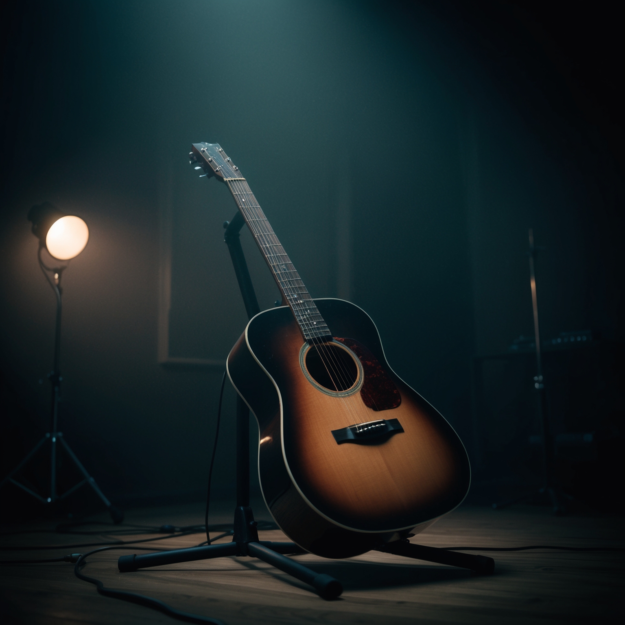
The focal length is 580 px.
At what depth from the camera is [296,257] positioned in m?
3.45

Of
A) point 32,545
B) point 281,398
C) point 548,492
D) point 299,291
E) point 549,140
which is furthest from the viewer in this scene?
point 549,140

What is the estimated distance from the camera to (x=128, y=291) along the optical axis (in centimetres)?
287

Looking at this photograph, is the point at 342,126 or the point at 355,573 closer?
the point at 355,573

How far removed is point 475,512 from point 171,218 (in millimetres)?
2054

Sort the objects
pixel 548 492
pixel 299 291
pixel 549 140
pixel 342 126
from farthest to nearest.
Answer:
1. pixel 549 140
2. pixel 342 126
3. pixel 548 492
4. pixel 299 291

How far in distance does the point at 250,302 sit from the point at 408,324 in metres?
2.62

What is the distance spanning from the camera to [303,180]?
360 centimetres

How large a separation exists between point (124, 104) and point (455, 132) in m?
2.63

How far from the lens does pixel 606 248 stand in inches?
168

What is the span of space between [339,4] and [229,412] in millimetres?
2809

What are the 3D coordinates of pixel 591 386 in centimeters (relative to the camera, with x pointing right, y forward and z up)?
(164, 343, -44)

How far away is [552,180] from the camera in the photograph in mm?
4477

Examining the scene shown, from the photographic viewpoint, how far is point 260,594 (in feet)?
3.78

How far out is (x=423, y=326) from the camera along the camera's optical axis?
4.05 m

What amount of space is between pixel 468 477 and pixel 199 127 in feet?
8.45

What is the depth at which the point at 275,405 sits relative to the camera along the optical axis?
126 centimetres

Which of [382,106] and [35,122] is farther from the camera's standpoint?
[382,106]

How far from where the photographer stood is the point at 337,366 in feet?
4.50

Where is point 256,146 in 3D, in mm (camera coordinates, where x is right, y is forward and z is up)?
(-331, 3418, 973)

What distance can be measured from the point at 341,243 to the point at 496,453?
1.83m

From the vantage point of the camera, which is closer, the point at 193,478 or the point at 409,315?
the point at 193,478

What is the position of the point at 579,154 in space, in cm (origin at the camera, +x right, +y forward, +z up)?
(205, 448, 121)
